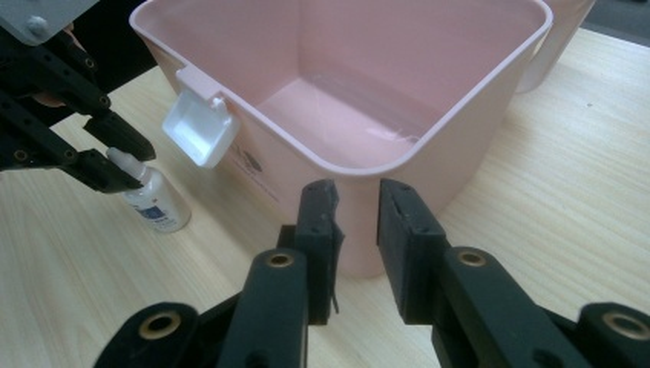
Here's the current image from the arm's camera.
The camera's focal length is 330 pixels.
farther-by the spot at pixel <356, 71> vs the bottle at <157, 201> - 8.3 cm
camera depth of the spot at pixel <236, 115> - 16.6 cm
front-most of the spot at pixel <227, 212>, the spot at pixel <91, 75> - the spot at pixel <91, 75>
the spot at pixel <403, 112> z-depth - 30.6 cm
camera depth of the spot at pixel <36, 65> - 17.6 cm
range to the spot at pixel <60, 209> - 29.7 cm
